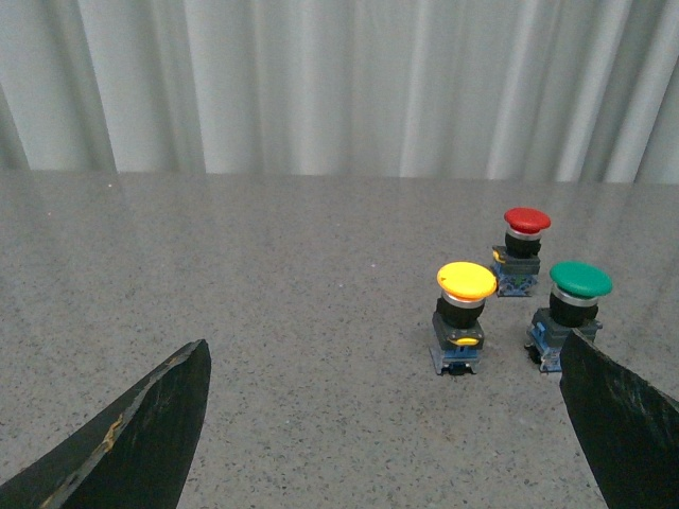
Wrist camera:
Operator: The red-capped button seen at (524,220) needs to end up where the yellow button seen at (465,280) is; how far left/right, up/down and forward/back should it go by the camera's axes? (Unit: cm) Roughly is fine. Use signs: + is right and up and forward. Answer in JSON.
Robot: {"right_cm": -8, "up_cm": -5, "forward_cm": -8}
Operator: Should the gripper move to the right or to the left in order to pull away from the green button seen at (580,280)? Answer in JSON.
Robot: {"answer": "left"}
